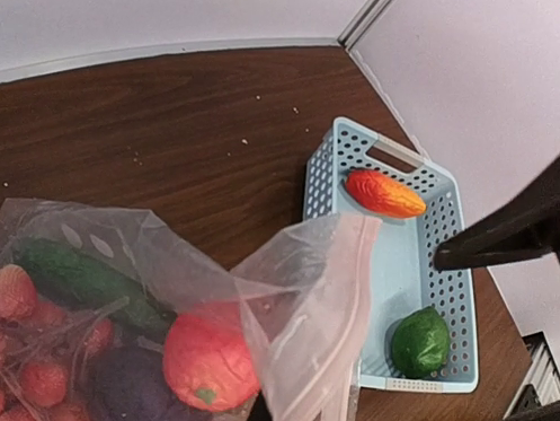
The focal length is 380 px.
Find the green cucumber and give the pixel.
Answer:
(86,280)

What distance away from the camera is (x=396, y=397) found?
39.7 centimetres

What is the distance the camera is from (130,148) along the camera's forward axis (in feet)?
1.262

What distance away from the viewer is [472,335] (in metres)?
0.382

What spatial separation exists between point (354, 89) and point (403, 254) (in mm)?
303

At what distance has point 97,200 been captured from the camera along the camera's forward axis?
342mm

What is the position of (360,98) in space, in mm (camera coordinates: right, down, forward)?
(138, -192, 625)

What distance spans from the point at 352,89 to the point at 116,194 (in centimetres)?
44.0

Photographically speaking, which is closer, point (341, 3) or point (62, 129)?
point (62, 129)

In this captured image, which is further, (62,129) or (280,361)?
(62,129)

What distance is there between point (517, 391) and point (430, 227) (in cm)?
33.5

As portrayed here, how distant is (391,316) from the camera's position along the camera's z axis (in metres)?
0.442

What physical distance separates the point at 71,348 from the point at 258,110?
374mm

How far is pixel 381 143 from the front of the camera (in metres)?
0.457

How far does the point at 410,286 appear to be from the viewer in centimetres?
48.0

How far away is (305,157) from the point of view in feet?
1.632

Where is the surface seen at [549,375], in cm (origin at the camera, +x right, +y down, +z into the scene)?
(52.6, 32.2, 56.5)
